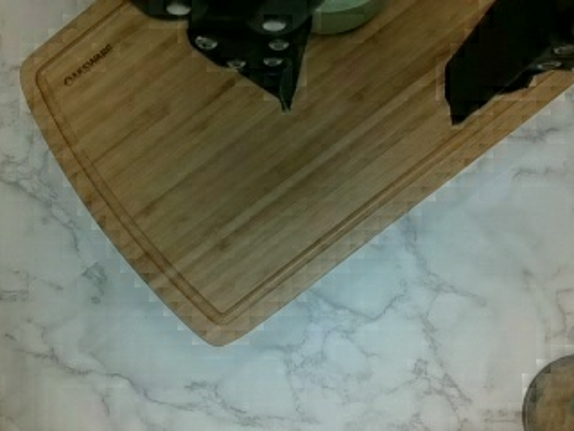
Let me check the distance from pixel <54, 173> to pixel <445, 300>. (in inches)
~13.2 inches.
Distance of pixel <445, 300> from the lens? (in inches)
~17.1 inches.
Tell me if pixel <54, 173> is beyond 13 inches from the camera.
Yes.
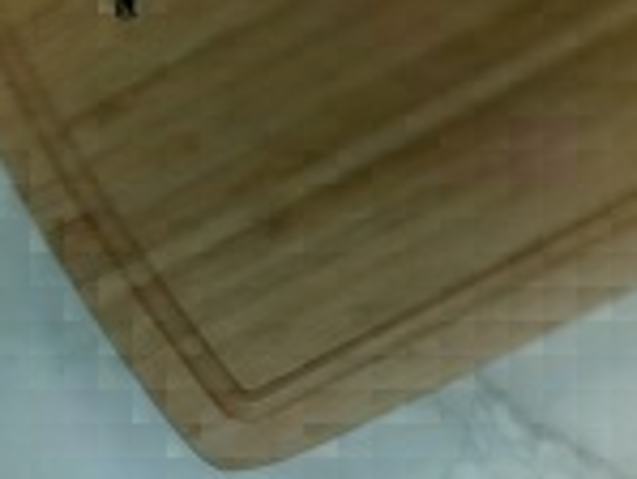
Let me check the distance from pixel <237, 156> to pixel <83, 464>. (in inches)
~4.4 inches.
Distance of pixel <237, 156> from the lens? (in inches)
~16.2 inches.
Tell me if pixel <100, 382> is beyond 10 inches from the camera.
Yes.
